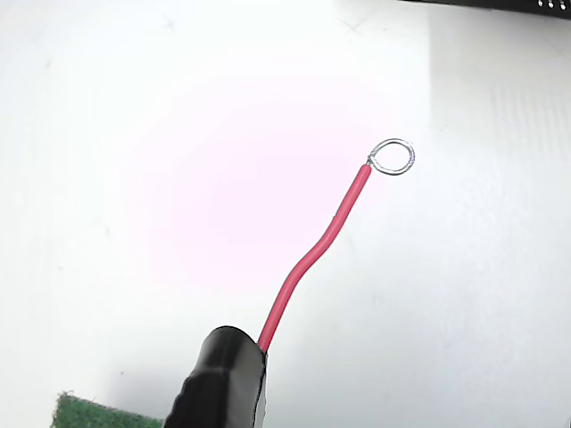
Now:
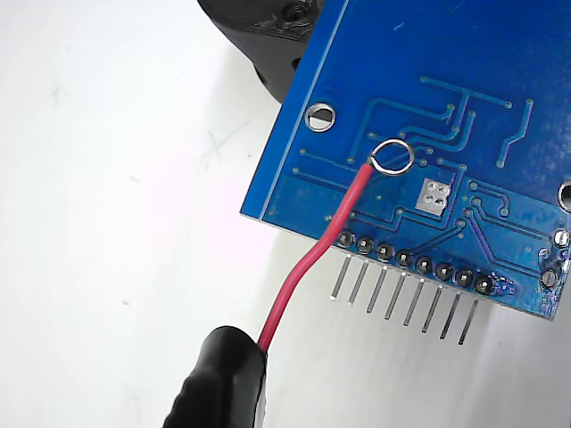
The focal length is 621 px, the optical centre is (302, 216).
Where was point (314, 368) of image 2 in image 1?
[498, 154]
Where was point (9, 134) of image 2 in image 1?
[119, 60]
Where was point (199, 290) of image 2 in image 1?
[377, 121]
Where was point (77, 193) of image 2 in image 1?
[221, 82]
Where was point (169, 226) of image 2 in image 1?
[333, 85]
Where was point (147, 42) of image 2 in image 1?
out of view
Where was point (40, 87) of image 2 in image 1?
[151, 23]
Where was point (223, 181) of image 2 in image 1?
[371, 49]
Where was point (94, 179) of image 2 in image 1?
[239, 69]
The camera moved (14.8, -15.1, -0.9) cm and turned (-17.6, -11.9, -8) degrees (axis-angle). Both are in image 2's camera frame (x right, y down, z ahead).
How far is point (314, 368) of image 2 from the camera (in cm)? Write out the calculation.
Match in image 1: (498, 154)
Lens distortion: too large to triangulate
Depth ≈ 24.0 cm
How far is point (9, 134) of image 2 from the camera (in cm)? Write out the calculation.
Match in image 1: (119, 60)
Lens distortion: too large to triangulate
Depth ≈ 31.1 cm
